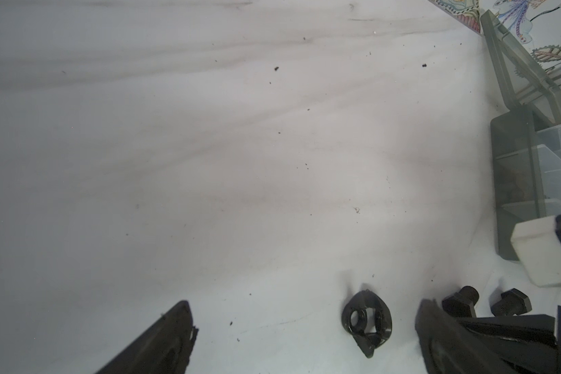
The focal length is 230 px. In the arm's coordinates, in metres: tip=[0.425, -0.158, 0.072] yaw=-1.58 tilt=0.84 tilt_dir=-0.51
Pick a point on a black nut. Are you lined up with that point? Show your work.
Black nut: pixel (514, 303)
Spot straight below the gripper: (261, 290)
Gap right in the image ≈ 0.283 m
Gap up in the image ≈ -0.034 m
Image right, in the arm's axes = (cos(yaw), sin(yaw)) = (cos(-1.58), sin(-1.58)) = (-0.009, -1.000)
Image up, in the arm's axes = (-sin(yaw), cos(yaw)) = (1.000, -0.009)
Move = gap right × image right + gap up × image up = 0.283 × (-0.009, -1.000) + (-0.034) × (1.000, -0.009) = (-0.037, -0.283) m
Goal = tip + move = (0.425, -0.158) + (-0.037, -0.283) = (0.388, -0.441) m
Distance to move = √((-0.037)² + (-0.283)²) = 0.285 m
Lined up (within 0.02 m)? 0.285 ≥ 0.02, so no
